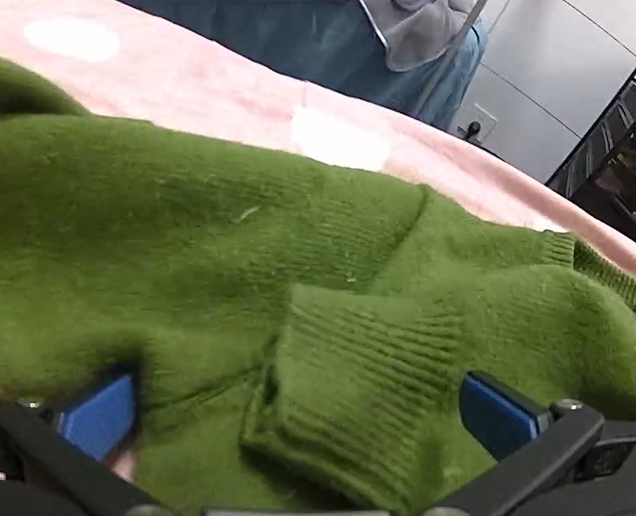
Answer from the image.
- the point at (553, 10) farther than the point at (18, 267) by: 99cm
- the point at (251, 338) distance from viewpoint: 16cm
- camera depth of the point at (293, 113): 34cm
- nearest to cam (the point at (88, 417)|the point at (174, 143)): the point at (88, 417)
